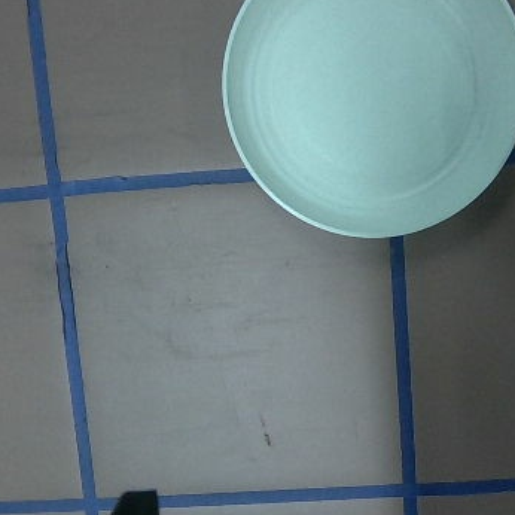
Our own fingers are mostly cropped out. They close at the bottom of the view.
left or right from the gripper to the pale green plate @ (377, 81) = right
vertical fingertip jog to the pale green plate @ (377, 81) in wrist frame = up 0.143 m
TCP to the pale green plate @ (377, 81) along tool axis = 0.329 m
